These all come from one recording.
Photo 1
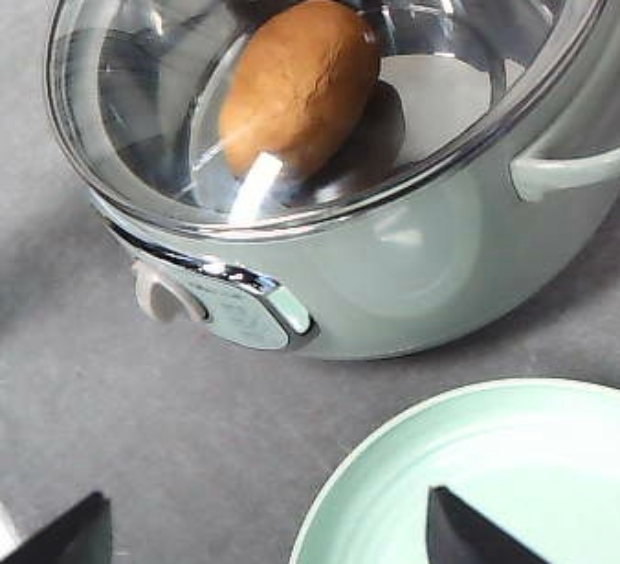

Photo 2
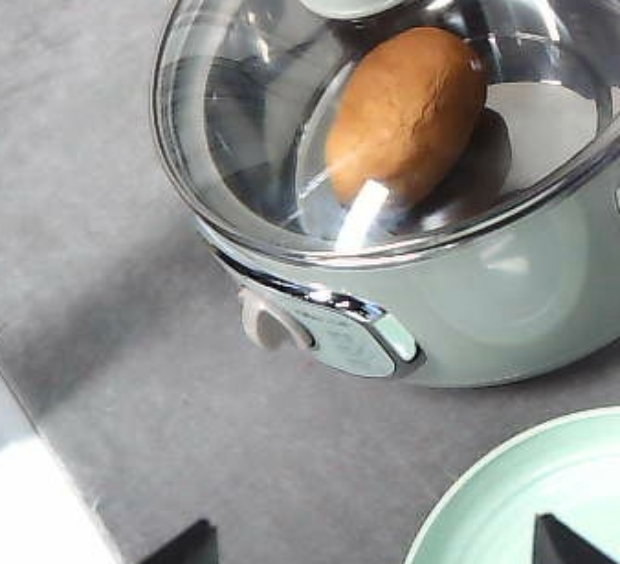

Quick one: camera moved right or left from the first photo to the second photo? left
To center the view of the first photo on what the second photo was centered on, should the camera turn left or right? left
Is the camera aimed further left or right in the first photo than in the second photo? right
